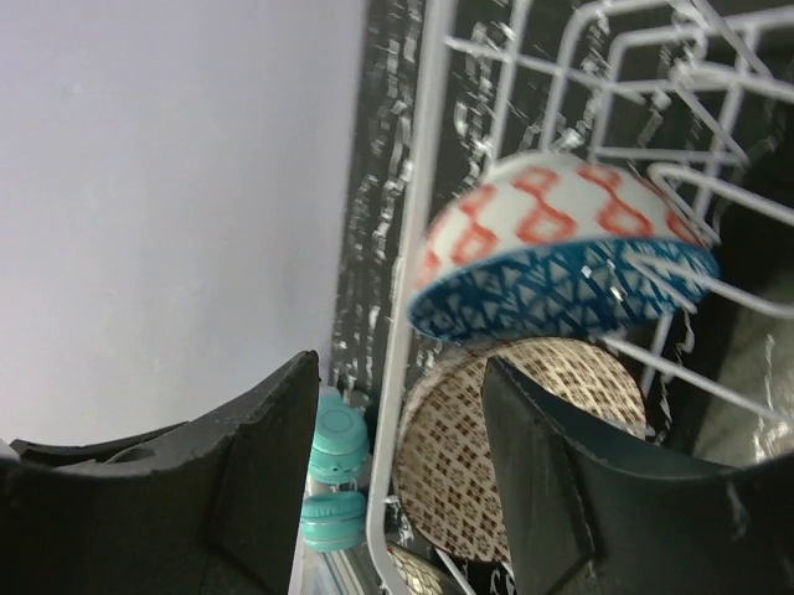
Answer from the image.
(1) To get the rack at (699, 25) to the horizontal middle of the wrist-camera image, which way does it need to be moved sideways?
Solution: left
(2) Is your hand currently to the left of the beige patterned bowl at (444, 482)?
Solution: yes
(3) Relative to the photo, should the rack at (699, 25) be pushed down or up so it arrives at the beige patterned bowl at (444, 482)?
Solution: down
